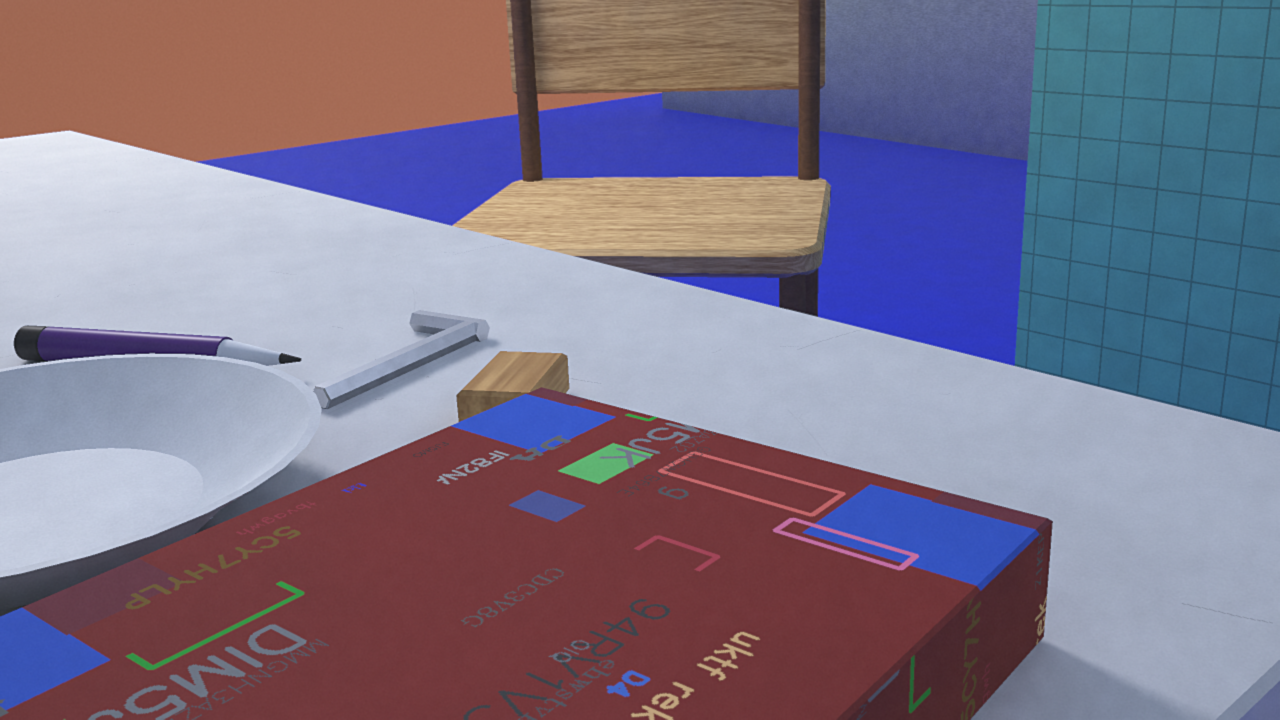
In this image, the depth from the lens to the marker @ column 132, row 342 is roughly 44.2 cm.
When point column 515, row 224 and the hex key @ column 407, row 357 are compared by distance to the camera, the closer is the hex key @ column 407, row 357.
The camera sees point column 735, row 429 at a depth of 37.2 cm.
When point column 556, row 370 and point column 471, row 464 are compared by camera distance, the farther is point column 556, row 370.
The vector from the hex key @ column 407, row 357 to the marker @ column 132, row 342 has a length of 10.2 cm.
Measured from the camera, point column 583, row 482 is 27.2 cm away.
